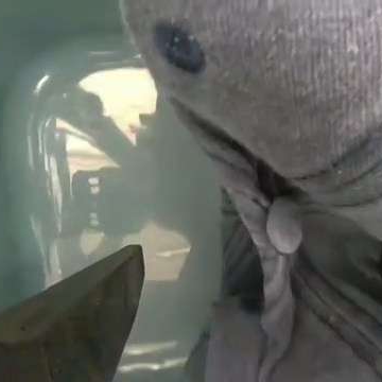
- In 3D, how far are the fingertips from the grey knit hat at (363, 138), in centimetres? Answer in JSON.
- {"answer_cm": 6.4}
